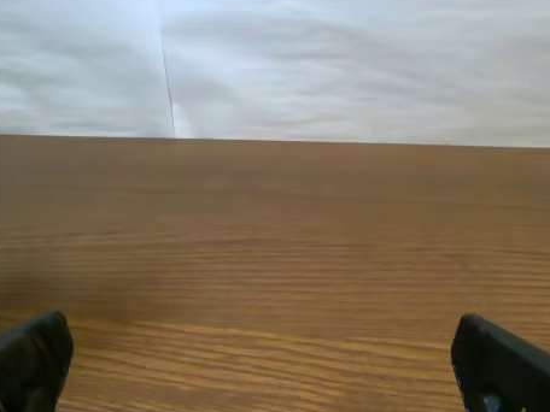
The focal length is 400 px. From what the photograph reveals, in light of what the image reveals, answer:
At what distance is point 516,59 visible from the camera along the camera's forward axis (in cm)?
55.0

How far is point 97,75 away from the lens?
0.612 m

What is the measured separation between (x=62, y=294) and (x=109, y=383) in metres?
0.116

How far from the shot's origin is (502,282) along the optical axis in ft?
1.181

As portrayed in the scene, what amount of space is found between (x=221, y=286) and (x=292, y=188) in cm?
19.4

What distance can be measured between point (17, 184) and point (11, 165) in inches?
2.90

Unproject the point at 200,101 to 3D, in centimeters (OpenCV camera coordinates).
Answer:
(-11.8, -16.4, 62.2)

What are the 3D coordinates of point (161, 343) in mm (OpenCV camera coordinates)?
(-89, 107, 301)

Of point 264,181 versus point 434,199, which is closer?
point 434,199

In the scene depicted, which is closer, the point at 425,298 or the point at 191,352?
the point at 191,352

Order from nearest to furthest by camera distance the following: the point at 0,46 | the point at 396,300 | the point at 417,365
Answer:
the point at 417,365 < the point at 396,300 < the point at 0,46

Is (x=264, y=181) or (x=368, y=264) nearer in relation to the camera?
(x=368, y=264)

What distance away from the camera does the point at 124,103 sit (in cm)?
63.3

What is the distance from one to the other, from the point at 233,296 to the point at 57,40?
0.507 meters

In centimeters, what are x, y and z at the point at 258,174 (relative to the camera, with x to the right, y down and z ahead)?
(-2.3, -4.4, 54.5)

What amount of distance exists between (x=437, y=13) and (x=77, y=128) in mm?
581

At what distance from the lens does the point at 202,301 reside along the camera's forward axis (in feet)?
1.113

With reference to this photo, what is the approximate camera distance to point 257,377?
276mm

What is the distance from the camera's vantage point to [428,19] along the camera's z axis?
21.04 inches

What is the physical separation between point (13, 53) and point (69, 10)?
127 mm

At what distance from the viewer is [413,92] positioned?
1.924ft

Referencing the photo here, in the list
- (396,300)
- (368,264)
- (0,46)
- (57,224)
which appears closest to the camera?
(396,300)

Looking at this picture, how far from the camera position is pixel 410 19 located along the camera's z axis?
1.760 ft
